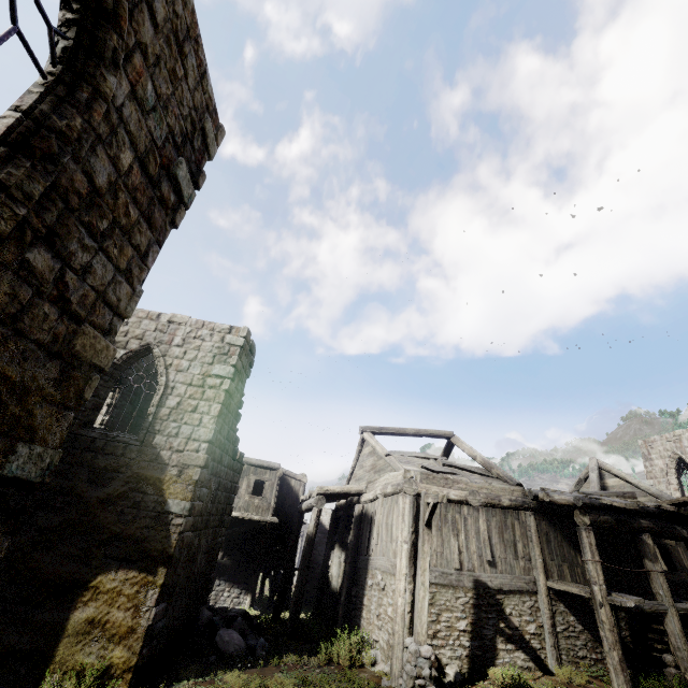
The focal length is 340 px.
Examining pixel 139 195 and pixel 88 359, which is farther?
pixel 139 195

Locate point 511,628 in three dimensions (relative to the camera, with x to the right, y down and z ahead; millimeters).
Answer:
(5197, 8840, 10695)

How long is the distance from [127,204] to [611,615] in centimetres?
1461

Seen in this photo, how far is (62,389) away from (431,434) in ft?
55.0

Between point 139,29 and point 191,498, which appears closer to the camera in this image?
point 139,29

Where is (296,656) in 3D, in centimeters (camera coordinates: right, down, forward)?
(-145, 946, 1042)

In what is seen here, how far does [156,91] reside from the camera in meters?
4.30

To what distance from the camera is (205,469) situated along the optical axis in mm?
10664

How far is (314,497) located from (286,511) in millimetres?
6991

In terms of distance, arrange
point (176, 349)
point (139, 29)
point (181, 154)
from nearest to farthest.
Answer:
1. point (139, 29)
2. point (181, 154)
3. point (176, 349)

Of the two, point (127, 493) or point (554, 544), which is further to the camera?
point (554, 544)

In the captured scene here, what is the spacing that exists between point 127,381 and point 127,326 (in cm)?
437

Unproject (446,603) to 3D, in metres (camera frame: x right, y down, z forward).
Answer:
(3.16, 7.99, 10.59)

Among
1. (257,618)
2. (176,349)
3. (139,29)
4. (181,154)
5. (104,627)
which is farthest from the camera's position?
(257,618)

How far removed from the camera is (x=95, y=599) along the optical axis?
8734 millimetres

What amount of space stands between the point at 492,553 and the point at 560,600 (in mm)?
2635

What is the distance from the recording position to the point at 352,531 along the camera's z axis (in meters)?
15.2

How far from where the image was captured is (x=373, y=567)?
12.7 metres

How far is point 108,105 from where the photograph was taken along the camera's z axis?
11.8 feet

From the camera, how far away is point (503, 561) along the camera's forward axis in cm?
1173

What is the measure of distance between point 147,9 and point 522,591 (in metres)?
16.3

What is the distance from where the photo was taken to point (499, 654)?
10.3 meters

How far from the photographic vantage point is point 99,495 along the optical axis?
32.0 feet
